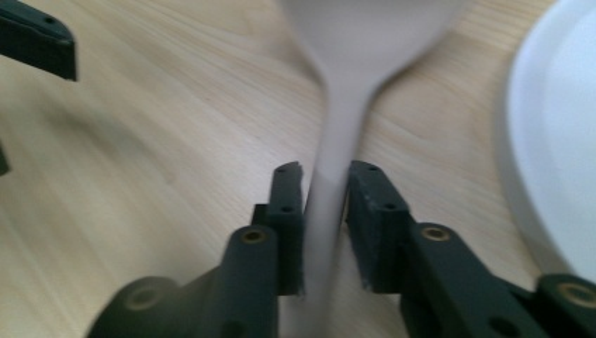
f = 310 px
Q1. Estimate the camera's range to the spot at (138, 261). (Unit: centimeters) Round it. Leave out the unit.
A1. 12

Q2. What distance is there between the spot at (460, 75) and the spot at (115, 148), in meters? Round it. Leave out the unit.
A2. 0.17

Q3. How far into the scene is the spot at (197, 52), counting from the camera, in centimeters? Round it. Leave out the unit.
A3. 18

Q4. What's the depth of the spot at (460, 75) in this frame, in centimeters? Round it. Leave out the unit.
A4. 14

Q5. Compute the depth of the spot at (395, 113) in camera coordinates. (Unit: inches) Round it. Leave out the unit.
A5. 5

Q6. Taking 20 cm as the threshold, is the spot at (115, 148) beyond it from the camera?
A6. No

